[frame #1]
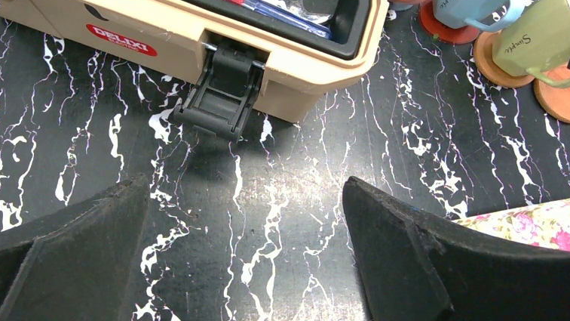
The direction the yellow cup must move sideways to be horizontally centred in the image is left.
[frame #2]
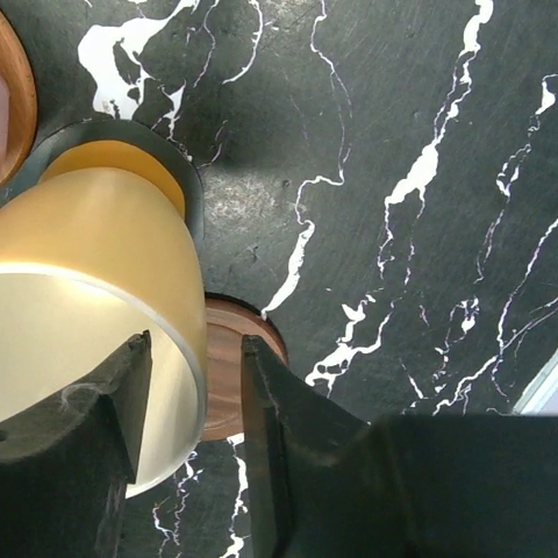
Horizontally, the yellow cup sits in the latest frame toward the left.
